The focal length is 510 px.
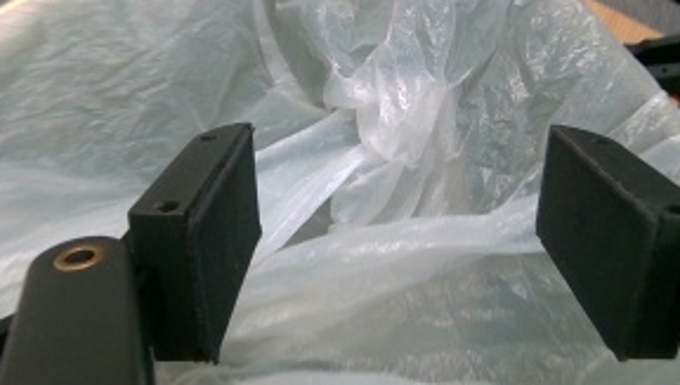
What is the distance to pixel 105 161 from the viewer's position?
0.165 m

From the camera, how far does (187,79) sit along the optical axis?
17.5cm

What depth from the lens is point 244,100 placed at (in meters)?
0.191

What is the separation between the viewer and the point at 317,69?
7.62 inches

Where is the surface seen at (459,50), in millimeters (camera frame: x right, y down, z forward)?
(41, -49, 172)

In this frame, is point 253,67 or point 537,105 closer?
point 537,105

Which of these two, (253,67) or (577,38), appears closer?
(577,38)

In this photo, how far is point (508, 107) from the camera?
168mm

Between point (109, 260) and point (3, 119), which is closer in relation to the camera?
point (109, 260)

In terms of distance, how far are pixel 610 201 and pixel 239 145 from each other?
2.63 inches

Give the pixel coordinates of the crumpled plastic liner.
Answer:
(390, 116)

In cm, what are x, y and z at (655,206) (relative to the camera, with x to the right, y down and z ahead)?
(4.7, 0.2, 7.3)

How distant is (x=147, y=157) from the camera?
170 millimetres

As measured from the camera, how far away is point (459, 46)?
0.172 meters

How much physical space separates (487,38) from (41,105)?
0.465 feet

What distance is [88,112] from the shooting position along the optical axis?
0.163 metres

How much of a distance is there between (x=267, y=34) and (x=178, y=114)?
0.149 feet
